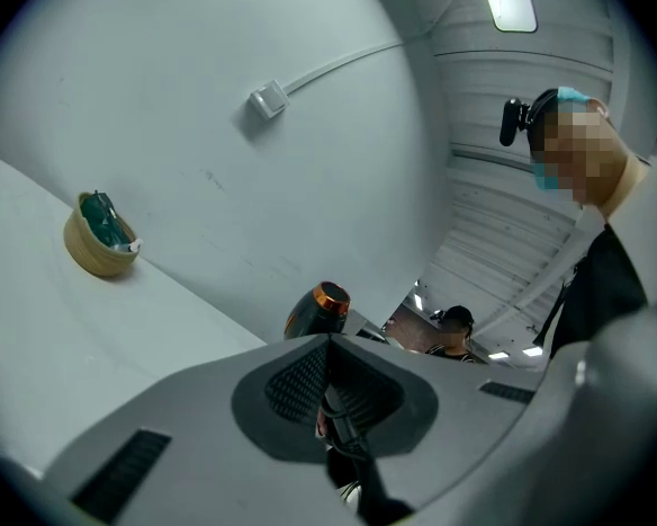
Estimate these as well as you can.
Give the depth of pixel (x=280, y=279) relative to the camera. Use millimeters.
701
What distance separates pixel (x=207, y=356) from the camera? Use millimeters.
340
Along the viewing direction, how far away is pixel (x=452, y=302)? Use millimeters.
3515
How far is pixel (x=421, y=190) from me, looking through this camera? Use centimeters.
108.0
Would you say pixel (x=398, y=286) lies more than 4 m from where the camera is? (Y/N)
N.
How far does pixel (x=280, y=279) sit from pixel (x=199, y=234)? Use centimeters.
36.1
